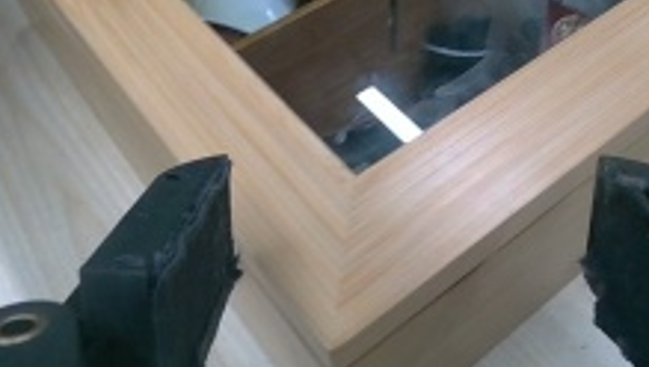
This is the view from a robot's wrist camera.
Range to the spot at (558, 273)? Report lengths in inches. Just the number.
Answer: 7.0
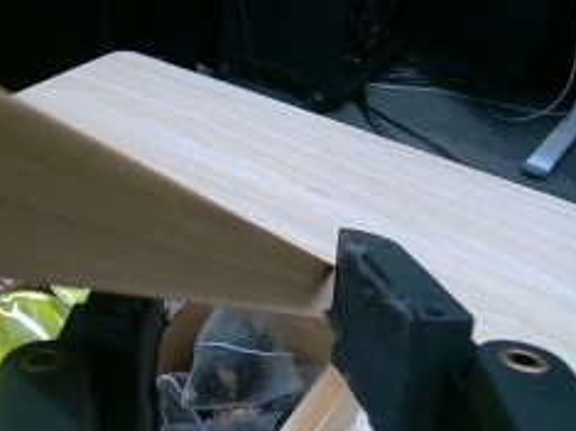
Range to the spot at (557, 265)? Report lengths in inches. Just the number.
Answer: 16.1
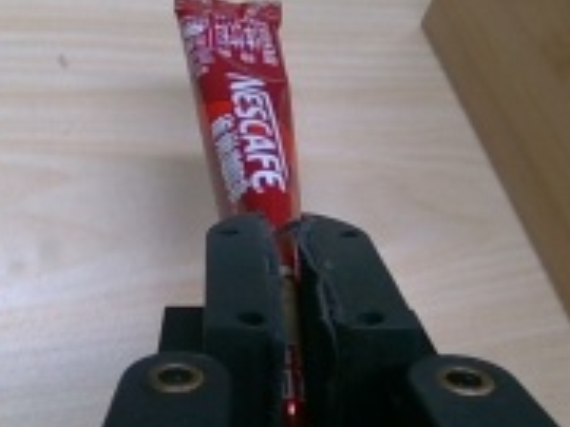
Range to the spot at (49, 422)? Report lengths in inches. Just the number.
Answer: 5.4
